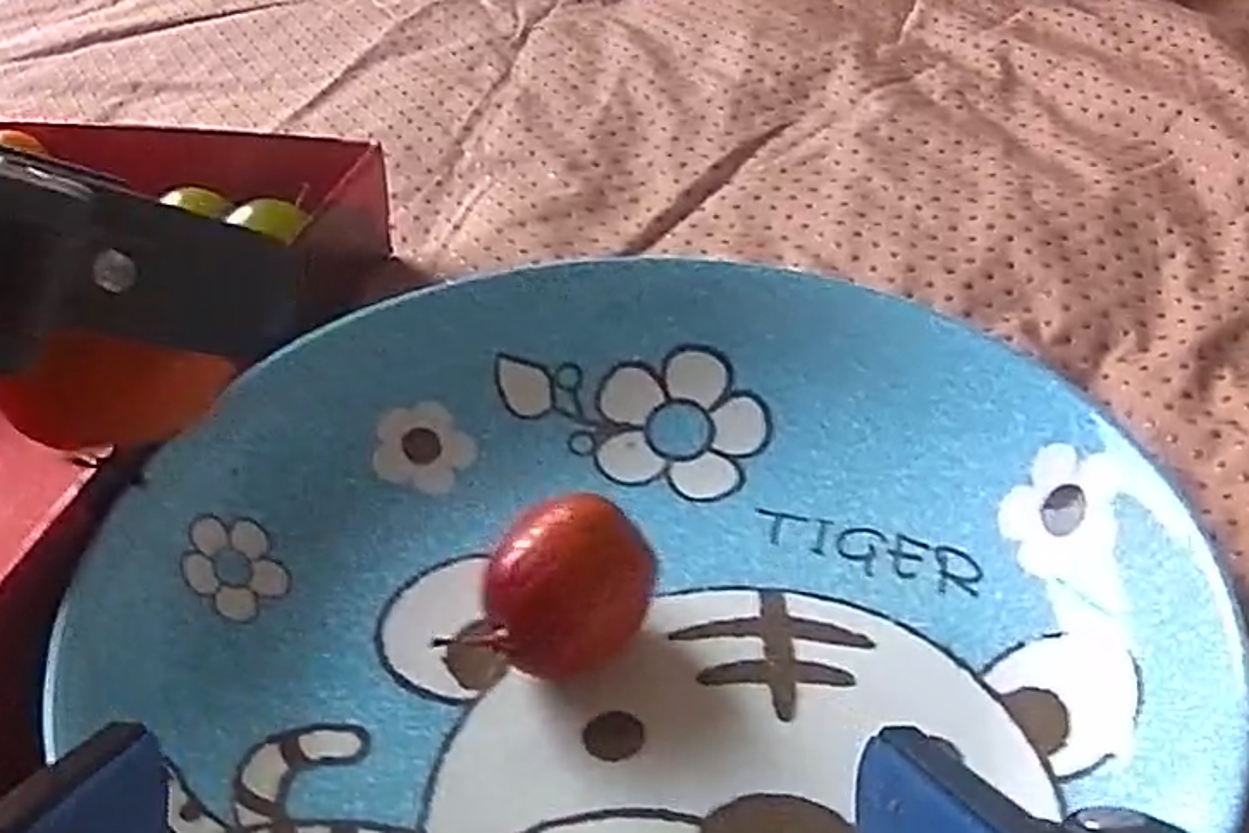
The plate near (x=1172, y=608) would fall on which page of a book spread, right or left, if the image is printed as-is? right
Should a rope on the plate near (x=1172, y=608) be pulled leftwards to centre it in the frame? yes
